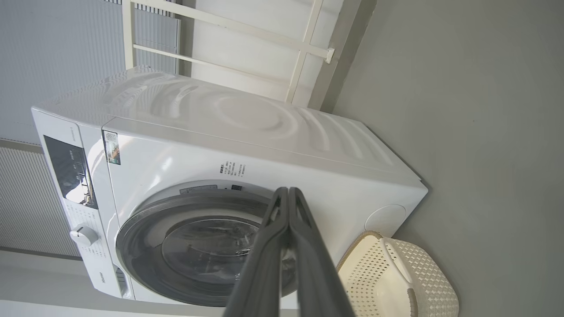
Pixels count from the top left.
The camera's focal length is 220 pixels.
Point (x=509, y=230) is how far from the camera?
32.8 centimeters
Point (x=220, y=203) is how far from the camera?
37.7 centimeters
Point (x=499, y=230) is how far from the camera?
34.3 centimeters
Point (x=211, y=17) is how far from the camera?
89.6 centimeters
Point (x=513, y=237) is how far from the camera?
32.1 centimeters
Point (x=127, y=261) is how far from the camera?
43.2 centimeters
